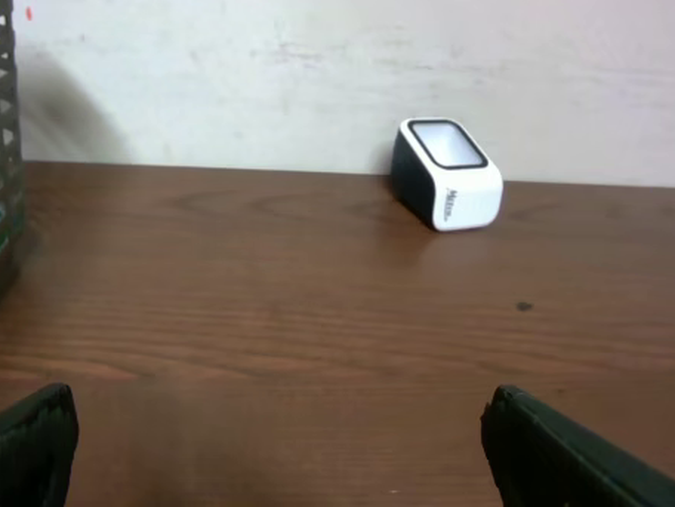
The straight-line distance between the gripper tips and the small white box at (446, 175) is 43.3 centimetres.
